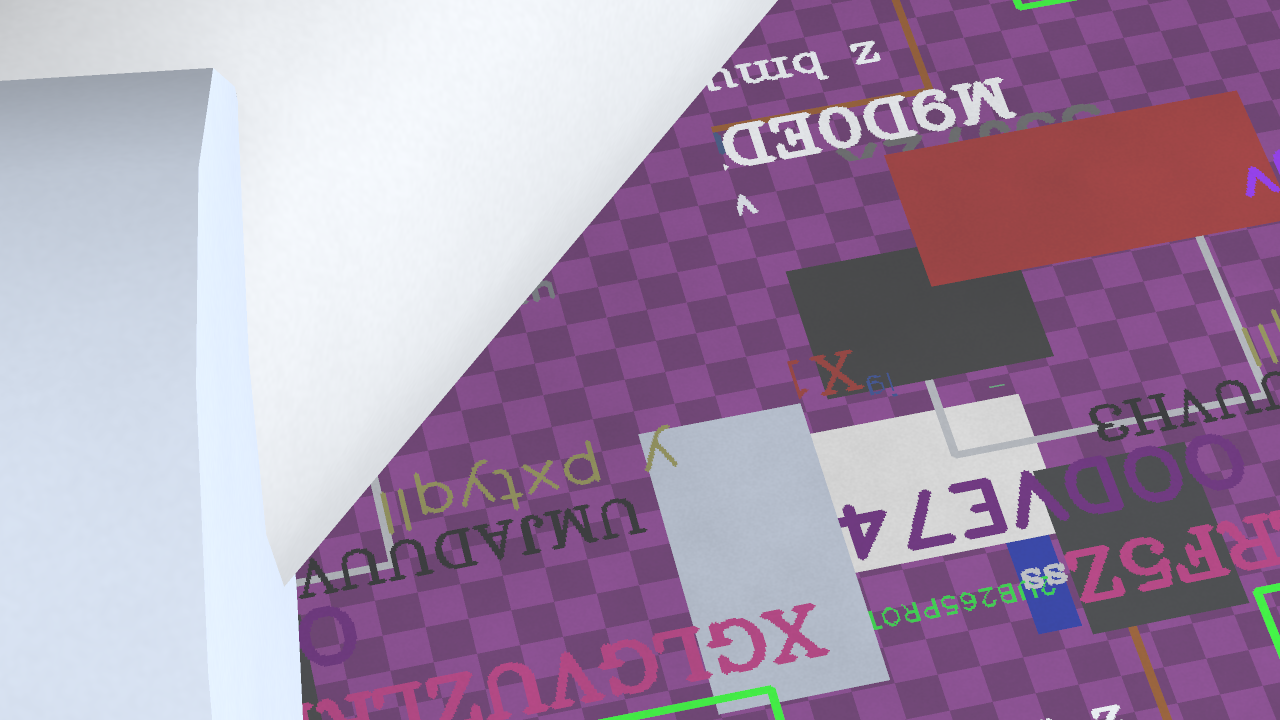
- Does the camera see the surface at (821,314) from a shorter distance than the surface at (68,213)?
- No.
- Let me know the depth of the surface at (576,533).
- 82.6 centimeters.
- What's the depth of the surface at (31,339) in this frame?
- 25.5 centimeters.
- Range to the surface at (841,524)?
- 82.6 centimeters.
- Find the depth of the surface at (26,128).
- 27.3 centimeters.
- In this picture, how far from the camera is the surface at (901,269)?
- 87.2 centimeters.
